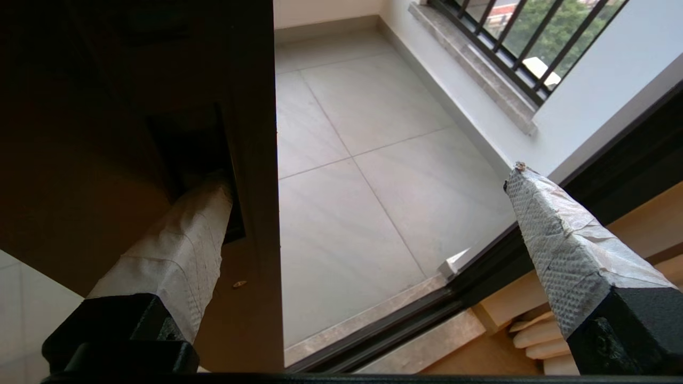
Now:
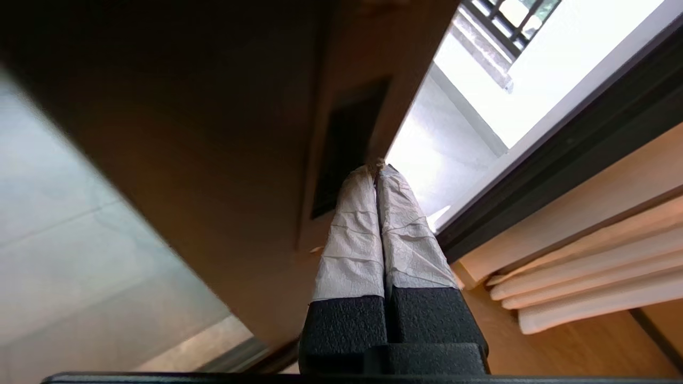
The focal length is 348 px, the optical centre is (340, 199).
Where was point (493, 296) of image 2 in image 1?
[516, 344]
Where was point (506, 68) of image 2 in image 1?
[529, 116]
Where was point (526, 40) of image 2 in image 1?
[548, 91]
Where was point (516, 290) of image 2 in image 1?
[540, 338]
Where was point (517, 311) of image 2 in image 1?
[542, 362]
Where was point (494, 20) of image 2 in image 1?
[517, 71]
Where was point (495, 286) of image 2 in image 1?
[519, 332]
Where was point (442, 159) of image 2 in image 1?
[464, 201]
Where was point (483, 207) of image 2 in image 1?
[505, 247]
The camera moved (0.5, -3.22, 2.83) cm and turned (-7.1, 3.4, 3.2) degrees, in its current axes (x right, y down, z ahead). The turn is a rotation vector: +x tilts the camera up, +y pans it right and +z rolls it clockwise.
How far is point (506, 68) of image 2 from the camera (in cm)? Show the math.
Same point in image 1: (529, 116)
Lens distortion: small
Without the rotation = (529, 116) rotated by (7.1, -3.4, -3.2) degrees = (504, 62)
Parallax in y = 62 - 68 = -6 px, too small to triangulate
Estimated depth ≈ 130.6 cm
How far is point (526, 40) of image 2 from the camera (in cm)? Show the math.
Same point in image 1: (548, 91)
Lens distortion: small
Without the rotation = (548, 91) rotated by (7.1, -3.4, -3.2) degrees = (523, 35)
Parallax in y = 35 - 40 = -5 px, too small to triangulate
Estimated depth ≈ 127.5 cm
